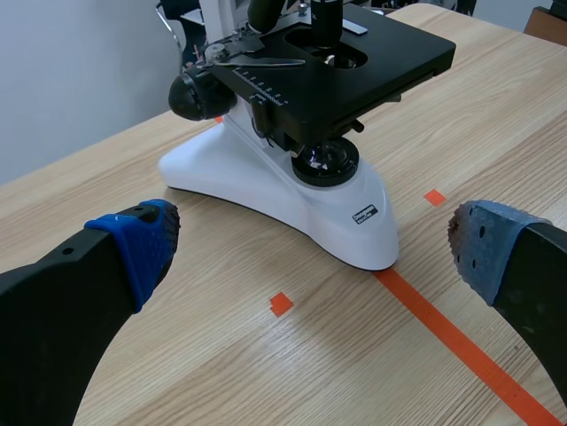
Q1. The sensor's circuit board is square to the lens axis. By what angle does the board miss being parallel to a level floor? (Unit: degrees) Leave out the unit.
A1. 40

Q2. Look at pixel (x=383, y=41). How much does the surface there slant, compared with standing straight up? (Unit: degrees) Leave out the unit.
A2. 89

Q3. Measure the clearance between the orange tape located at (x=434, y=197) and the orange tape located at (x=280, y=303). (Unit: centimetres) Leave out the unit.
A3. 20

